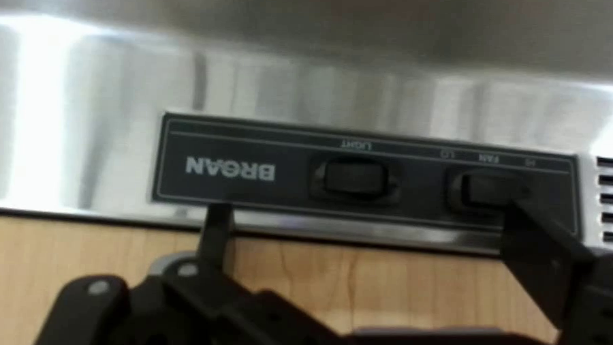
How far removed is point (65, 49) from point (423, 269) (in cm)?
14.1

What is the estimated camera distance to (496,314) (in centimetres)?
16.8

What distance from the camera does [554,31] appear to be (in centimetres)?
16.8

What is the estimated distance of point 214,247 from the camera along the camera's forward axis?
0.413 ft

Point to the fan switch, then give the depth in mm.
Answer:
(484, 187), 171 mm

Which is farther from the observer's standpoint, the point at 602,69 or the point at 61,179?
the point at 602,69

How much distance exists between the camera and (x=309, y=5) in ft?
0.522

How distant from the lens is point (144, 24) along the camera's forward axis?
0.165m

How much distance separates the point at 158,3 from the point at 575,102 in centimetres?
15.0

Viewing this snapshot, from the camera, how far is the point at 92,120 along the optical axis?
161 mm

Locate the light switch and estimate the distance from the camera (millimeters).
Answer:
(357, 179), 167 millimeters

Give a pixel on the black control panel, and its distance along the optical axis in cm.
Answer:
[420, 171], 17.3 cm

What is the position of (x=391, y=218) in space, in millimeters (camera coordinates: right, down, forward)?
(28, 15, 168)

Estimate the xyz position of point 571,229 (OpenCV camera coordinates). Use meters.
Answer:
(0.090, 0.019, 0.175)

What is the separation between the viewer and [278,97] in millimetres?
171

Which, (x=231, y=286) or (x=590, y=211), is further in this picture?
(x=590, y=211)

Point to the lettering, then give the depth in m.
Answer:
(229,168), 0.164 m

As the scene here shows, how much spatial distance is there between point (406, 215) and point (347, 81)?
51 millimetres

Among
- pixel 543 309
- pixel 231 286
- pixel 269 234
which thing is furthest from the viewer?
pixel 269 234

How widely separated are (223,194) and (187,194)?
0.011 m

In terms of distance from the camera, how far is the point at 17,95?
15.9 centimetres
